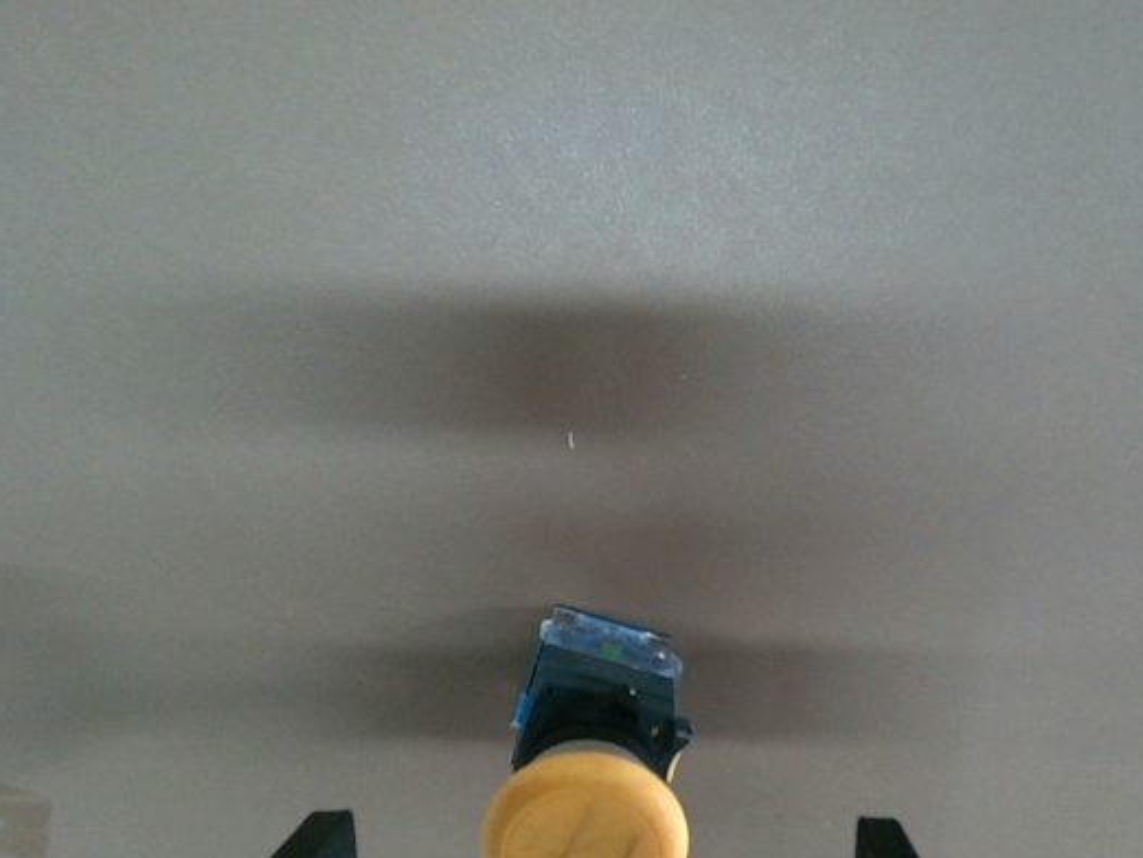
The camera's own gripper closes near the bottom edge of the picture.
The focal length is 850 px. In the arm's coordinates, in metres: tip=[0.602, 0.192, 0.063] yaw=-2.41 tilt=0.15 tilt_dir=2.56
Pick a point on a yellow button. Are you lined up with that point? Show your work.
Yellow button: pixel (584, 839)
Where the gripper would land: (614, 839)
Offset right in the picture ≈ -0.005 m
Offset up in the picture ≈ 0.005 m
Picture right, in the arm's axes = (cos(yaw), sin(yaw)) = (cos(-2.41), sin(-2.41)) = (-0.744, -0.668)
Picture up, in the arm's axes = (-sin(yaw), cos(yaw)) = (0.668, -0.744)
Move = offset right × picture right + offset up × picture up = -0.005 × (-0.744, -0.668) + 0.005 × (0.668, -0.744) = (0.007, 0.000) m
Target = tip + move = (0.602, 0.192) + (0.007, 0.000) = (0.609, 0.192) m
Length of the move = √(0.007² + 0.000²) = 0.007 m
Lined up (within 0.02 m)? 0.007 < 0.02, so yes
